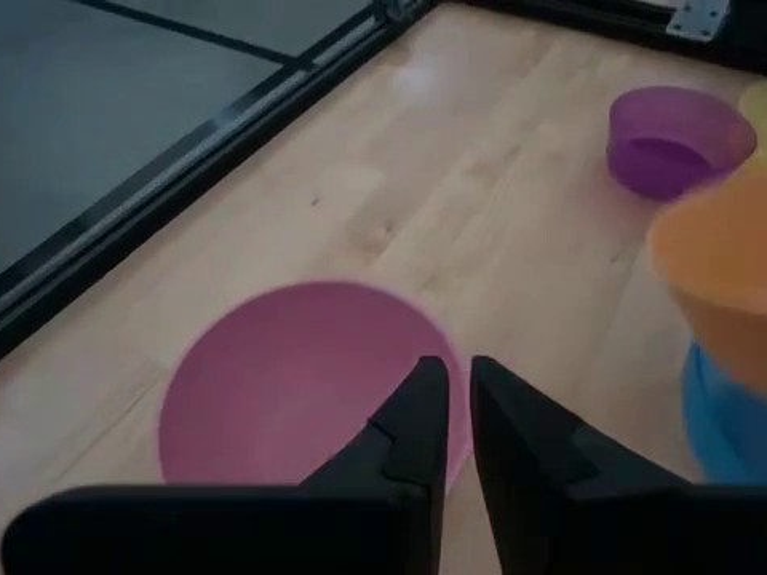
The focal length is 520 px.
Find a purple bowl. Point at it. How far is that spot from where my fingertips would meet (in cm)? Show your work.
Where the fingertips would meet: at (464, 382), depth ≈ 11.0 cm
Purple bowl: at (676, 138), depth ≈ 48.4 cm
Ahead = object depth − fingertip depth = 48.4 − 11.0 = 37.4 cm
Right of the fingertips ≈ 23.5 cm
Down from the fingertips ≈ -16.4 cm
Straight-line distance = √(ahead² + right² + down²) = √(37.4² + 23.5² + (-16.4)²) = 47.1 cm
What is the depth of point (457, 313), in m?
0.365
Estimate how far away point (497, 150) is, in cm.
48.1
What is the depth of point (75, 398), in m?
0.323
